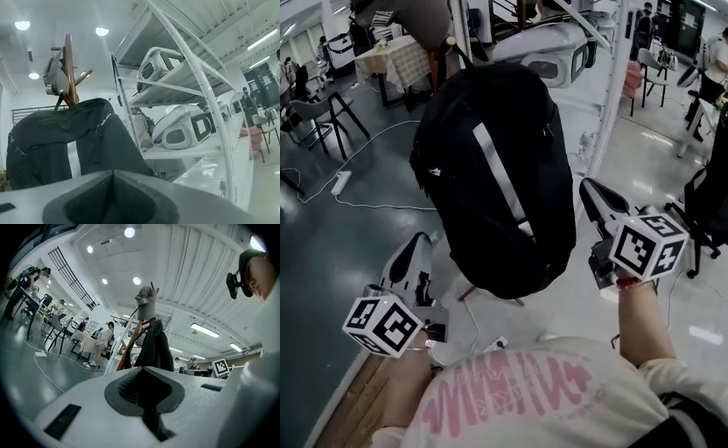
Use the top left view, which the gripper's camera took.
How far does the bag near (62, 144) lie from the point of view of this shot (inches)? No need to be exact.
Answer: It's about 8 in away.
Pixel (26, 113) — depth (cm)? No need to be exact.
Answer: 374 cm from the camera.
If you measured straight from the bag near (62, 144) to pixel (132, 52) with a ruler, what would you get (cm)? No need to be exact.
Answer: Just about 92 cm.
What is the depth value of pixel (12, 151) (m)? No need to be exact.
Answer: The camera is 0.13 m from pixel (12, 151).
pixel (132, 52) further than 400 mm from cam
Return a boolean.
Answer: true
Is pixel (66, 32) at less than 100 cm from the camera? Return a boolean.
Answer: false
